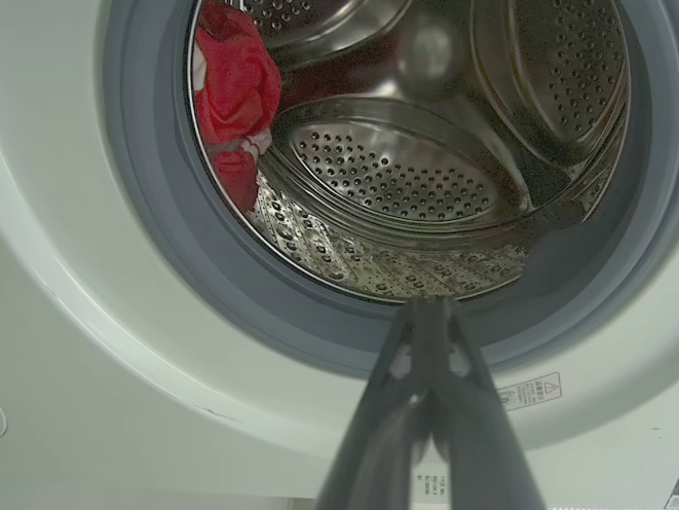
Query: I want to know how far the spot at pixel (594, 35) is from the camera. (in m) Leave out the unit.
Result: 0.540
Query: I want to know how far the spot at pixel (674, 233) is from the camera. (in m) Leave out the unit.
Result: 0.280
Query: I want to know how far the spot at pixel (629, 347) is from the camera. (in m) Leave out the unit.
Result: 0.324
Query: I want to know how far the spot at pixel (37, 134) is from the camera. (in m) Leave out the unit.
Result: 0.340
